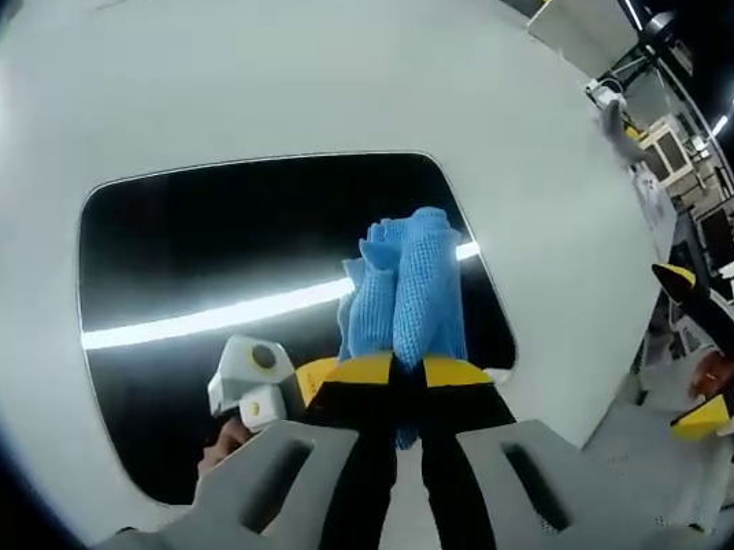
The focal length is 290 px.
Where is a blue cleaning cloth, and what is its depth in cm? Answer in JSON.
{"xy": [403, 309], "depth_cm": 12.2}
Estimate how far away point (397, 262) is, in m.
0.143
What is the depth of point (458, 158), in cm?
22.7
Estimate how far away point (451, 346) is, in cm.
12.1
